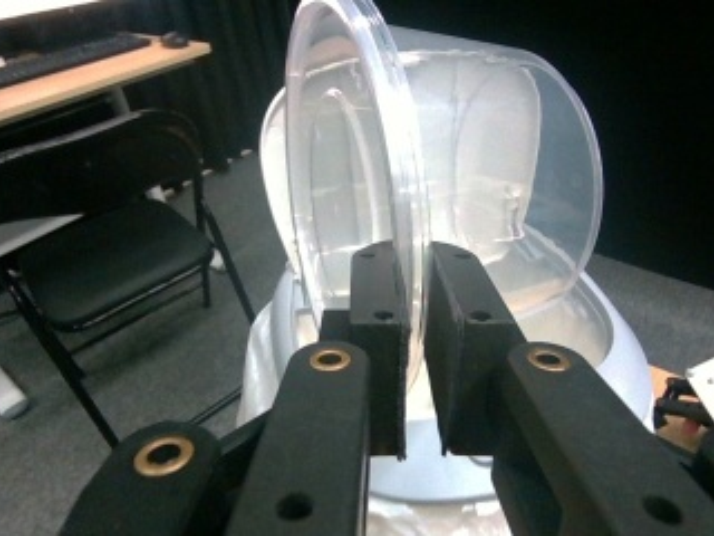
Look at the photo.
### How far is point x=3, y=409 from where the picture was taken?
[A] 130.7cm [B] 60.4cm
A

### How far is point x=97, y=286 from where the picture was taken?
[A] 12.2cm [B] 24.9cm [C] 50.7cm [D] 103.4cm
D

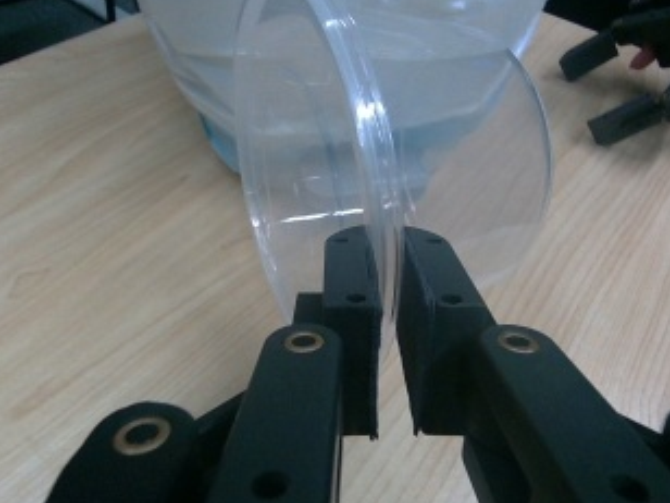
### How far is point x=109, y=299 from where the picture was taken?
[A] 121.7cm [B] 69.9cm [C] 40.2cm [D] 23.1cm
D

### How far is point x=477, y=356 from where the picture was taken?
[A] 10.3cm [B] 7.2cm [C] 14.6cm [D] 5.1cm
B

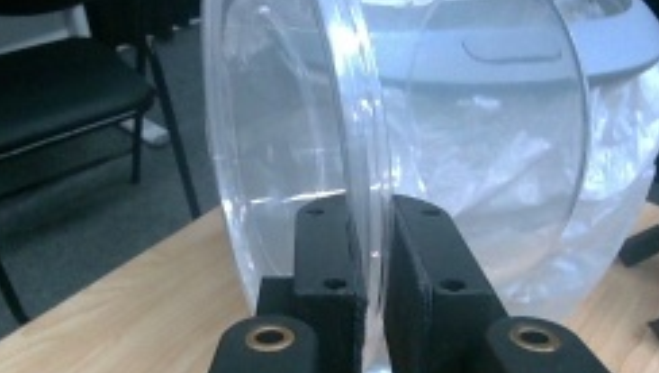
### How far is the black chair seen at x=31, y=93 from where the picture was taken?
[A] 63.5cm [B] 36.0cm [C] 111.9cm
C

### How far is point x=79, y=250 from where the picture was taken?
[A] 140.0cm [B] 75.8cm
A

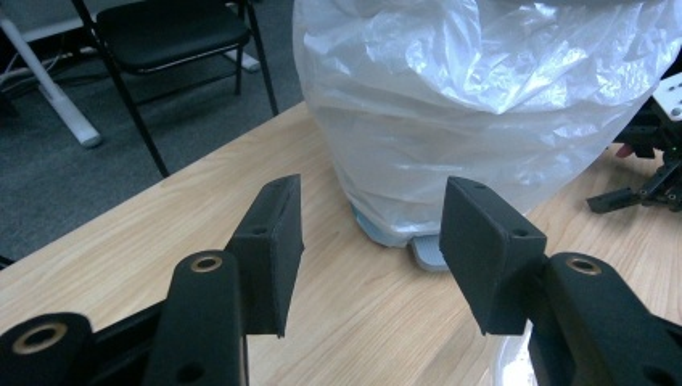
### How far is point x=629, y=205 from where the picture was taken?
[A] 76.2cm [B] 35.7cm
B

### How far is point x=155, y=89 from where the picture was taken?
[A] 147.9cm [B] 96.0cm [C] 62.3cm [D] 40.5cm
A

